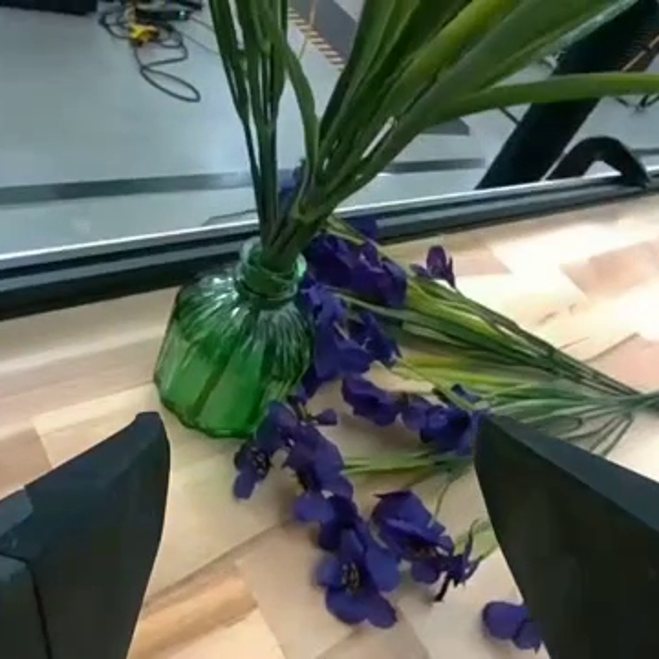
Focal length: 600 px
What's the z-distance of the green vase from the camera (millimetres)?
231

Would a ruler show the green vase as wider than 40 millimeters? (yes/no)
Yes

